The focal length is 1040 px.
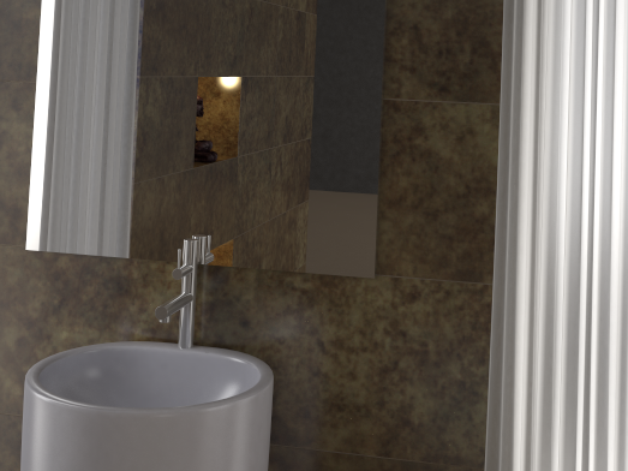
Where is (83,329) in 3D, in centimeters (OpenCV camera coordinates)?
(-49, 19, 235)

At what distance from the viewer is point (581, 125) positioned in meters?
2.01

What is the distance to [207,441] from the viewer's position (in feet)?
6.25

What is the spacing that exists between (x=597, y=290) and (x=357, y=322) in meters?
0.48

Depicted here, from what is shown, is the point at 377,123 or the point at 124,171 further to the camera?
the point at 124,171

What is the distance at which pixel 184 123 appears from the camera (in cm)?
222

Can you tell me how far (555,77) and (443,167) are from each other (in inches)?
11.5

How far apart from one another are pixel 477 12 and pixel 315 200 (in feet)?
1.67

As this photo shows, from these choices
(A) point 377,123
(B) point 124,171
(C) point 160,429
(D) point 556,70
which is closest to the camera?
(C) point 160,429

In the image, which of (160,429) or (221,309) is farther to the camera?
(221,309)

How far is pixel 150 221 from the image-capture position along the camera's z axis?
89.3 inches

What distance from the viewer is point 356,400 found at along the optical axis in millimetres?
2231

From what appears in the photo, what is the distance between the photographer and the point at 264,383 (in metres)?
2.03

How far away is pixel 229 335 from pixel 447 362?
45 centimetres

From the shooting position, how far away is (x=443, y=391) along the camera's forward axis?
2.19 m

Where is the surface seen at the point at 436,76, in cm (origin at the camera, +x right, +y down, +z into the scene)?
(25, -32, 210)

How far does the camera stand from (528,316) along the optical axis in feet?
6.87

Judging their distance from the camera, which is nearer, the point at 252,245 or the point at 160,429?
the point at 160,429

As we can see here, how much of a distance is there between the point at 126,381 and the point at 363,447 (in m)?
0.50

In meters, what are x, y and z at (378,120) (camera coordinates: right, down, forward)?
(0.13, -0.23, 2.13)

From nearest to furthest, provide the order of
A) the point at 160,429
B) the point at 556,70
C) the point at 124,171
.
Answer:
1. the point at 160,429
2. the point at 556,70
3. the point at 124,171

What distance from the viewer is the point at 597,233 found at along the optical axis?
2064 mm

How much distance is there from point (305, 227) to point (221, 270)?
0.21 metres
